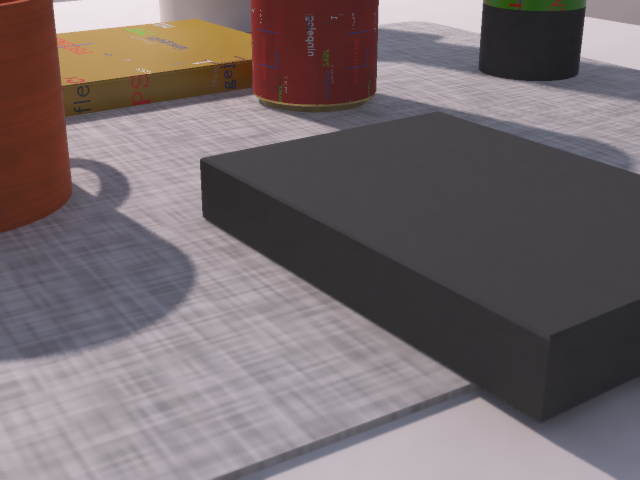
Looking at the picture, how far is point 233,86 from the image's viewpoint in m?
0.515

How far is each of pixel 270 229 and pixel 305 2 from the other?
18.8 centimetres

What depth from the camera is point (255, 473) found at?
202mm

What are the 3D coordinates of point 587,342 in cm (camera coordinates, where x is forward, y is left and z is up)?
(21.5, -6.2, -2.4)

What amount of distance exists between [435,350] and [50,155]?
168mm

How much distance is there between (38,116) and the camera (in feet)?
1.064

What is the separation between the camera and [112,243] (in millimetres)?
314

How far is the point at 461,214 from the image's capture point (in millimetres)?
276

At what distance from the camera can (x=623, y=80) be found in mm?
542

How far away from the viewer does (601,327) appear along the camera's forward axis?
217 mm

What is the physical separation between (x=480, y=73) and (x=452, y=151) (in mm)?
239

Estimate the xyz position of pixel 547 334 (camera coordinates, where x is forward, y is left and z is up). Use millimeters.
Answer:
(207, -51, -21)

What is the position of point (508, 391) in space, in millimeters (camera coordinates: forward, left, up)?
(221, -45, -36)

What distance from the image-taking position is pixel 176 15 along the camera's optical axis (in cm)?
67.9

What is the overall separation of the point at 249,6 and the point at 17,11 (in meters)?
0.377

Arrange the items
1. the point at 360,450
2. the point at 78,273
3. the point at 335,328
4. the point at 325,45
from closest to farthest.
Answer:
the point at 360,450 → the point at 335,328 → the point at 78,273 → the point at 325,45

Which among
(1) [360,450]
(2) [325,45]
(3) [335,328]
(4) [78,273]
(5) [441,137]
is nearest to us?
(1) [360,450]

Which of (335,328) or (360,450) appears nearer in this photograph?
(360,450)

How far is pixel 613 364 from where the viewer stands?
225 millimetres

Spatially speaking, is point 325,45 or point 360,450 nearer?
point 360,450

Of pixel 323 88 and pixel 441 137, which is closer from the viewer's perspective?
pixel 441 137

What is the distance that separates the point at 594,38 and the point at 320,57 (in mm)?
303

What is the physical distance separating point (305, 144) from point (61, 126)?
0.090 m
